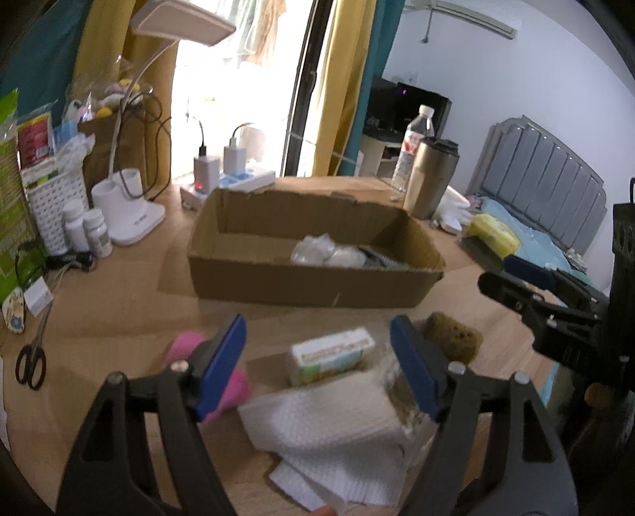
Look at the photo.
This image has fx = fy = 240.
I wonder if the tissue pack at (331, 355) is further away from the camera than the open cardboard box at (318, 286). Reply YES or NO.
Answer:
NO
From the camera, how far is point (431, 192)? (in millimeters) Roughly is fine.
Answer:
Somewhere near 428 millimeters.
How far away does point (224, 133) sit from the point where this was shot? (in millimeters) Roughly is fine.
Answer:
I'd estimate 1629 millimeters.
Which one is deeper in the image, point (458, 253) or point (348, 224)?
Answer:
That would be point (458, 253).
Tell me the distance from the viewpoint to point (498, 269). (in millimeters) Roughly is fine.
Answer:
Depth: 373 millimeters.
